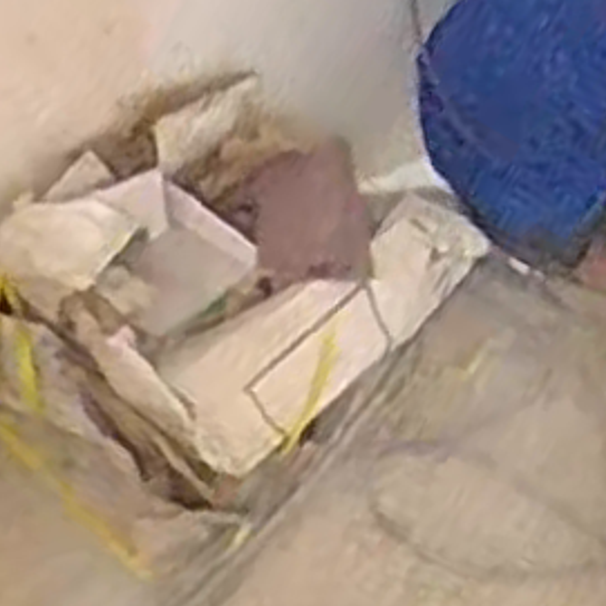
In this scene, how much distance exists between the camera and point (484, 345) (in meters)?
1.536

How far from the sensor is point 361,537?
1.332 m

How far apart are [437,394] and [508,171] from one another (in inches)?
11.11

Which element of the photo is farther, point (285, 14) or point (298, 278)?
point (285, 14)

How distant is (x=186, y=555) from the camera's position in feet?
4.165

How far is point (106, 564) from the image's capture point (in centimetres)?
128.1

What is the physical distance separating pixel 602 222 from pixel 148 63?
0.512 m

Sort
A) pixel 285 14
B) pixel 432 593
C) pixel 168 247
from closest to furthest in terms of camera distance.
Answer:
pixel 432 593, pixel 168 247, pixel 285 14

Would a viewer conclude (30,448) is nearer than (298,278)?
Yes

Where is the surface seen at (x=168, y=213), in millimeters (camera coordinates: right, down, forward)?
(-130, -87, 1473)

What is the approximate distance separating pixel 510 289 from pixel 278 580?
507 mm

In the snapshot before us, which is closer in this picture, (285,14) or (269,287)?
(269,287)

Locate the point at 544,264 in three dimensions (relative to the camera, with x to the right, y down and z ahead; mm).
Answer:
(267, -42, 1640)

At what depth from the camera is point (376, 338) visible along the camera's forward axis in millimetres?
1469

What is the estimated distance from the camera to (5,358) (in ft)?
4.499

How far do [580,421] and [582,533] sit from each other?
6.30 inches

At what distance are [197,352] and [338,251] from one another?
0.224 m

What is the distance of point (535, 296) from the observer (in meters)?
1.646

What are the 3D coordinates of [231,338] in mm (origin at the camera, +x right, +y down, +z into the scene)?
(-63, 31, 1340)

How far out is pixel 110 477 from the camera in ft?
4.337

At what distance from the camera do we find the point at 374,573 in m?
1.309

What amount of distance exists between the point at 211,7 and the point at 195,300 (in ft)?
1.571

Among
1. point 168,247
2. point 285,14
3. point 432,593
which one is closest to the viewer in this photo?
point 432,593
